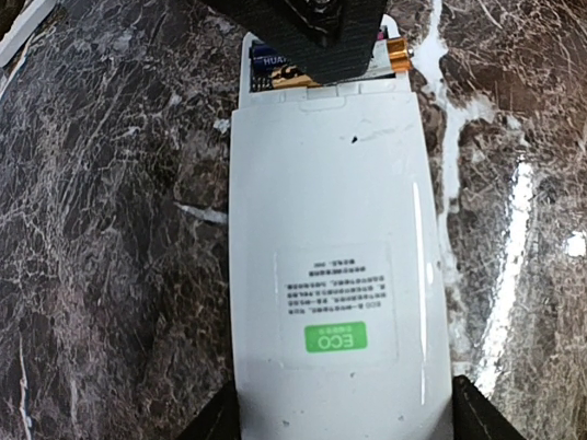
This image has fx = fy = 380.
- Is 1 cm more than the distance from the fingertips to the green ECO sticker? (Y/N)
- N
